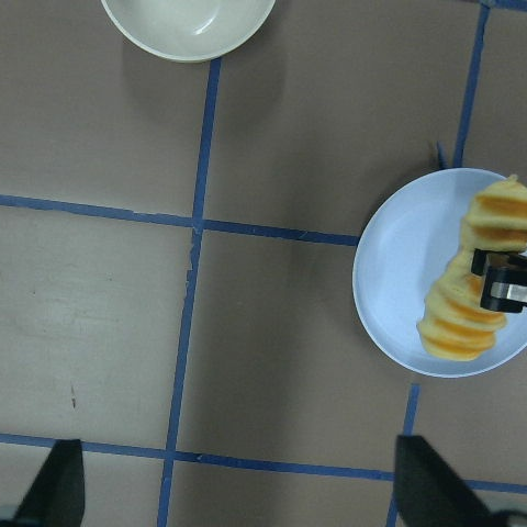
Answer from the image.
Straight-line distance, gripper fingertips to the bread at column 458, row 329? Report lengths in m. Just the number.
0.303
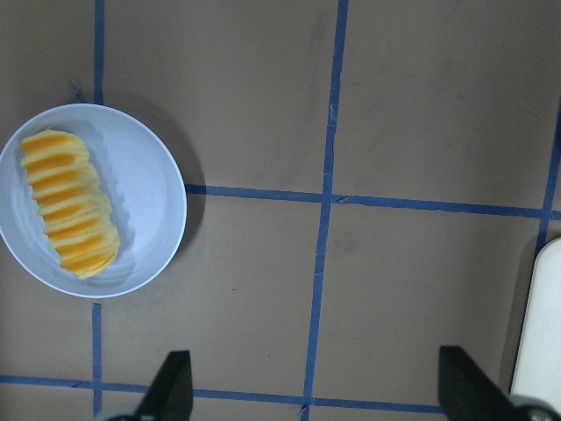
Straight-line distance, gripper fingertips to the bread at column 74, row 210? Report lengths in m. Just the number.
0.328
